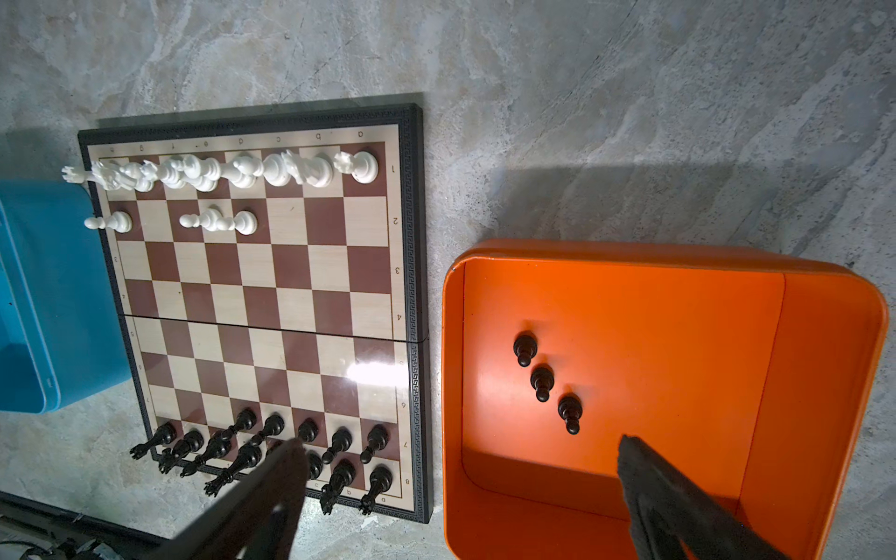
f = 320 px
Query: Need the left-right offset of the board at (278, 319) wrt the fingertips. Report lengths in cm.
Result: 13.8 cm left.
Query: how much further does the gripper need to advance to be level with the board
Report lengths in cm.
Result: About 14.3 cm.
Query: sideways offset the orange tray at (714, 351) vs gripper
Report lengths in cm.
Result: 15.4 cm right.
Query: right of the claw: the black pawn at (378, 438)? Answer yes or no.
Result: No.
